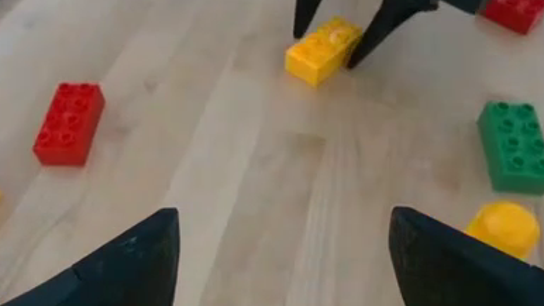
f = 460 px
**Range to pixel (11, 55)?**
Its depth is about 39.0 cm.

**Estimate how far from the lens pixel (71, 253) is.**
Around 27.9 cm.

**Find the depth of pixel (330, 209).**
Pixel (330, 209) sits about 30.3 cm away.

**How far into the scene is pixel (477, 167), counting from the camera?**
Approximately 32.6 cm.

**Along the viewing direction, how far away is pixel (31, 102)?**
35.7 cm, roughly.

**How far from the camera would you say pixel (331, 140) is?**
Its depth is about 33.8 cm.

